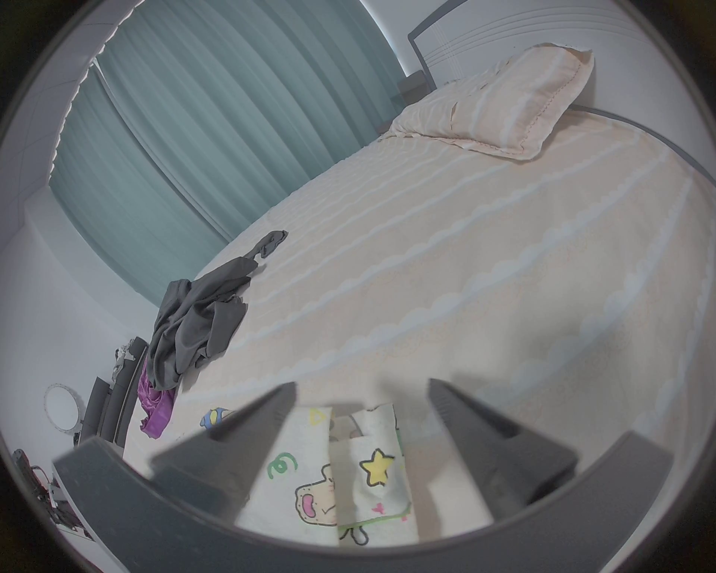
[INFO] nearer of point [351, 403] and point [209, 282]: point [351, 403]
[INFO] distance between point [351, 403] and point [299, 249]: 12 inches
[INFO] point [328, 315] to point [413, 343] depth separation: 3 inches
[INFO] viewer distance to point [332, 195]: 20 inches
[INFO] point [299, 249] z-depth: 14 inches
